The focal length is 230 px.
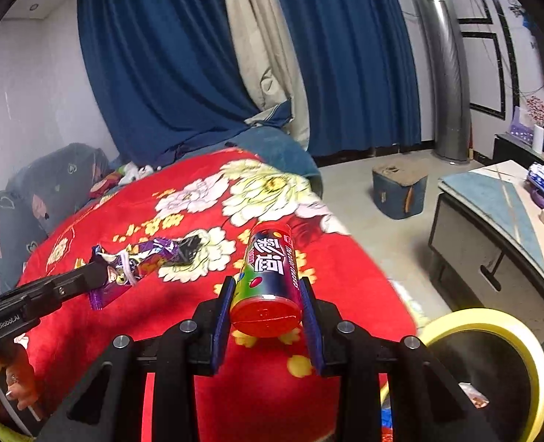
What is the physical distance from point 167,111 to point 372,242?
1.586 metres

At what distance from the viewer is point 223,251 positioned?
0.276 meters

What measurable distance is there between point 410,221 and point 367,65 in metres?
1.315

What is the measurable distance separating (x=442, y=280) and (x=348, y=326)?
3.022 ft

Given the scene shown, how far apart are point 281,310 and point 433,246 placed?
2.785 feet

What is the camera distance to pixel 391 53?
1.325 metres

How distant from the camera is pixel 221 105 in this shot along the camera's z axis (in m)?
1.500

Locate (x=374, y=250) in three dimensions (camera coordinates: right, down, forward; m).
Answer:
(0.489, 0.136, 0.992)

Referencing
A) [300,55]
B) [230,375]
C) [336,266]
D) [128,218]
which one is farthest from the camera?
[300,55]

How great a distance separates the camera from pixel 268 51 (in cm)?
127.3

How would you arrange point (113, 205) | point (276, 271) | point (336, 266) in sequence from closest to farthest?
point (276, 271)
point (336, 266)
point (113, 205)

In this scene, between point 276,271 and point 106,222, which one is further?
point 106,222

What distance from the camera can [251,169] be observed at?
0.474m

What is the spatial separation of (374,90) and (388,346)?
6.646ft

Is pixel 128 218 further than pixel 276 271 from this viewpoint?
Yes

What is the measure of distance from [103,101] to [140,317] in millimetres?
1825

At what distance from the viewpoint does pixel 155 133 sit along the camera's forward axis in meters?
1.384

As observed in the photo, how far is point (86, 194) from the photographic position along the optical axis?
1233 millimetres

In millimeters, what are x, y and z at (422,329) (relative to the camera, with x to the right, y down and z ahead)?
(148, 105, 166)

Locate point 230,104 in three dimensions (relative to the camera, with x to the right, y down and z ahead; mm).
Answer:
(-308, -876, 1510)

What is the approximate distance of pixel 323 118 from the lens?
1640 mm

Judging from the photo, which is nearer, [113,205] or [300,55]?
[113,205]

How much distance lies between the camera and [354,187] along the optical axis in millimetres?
1512
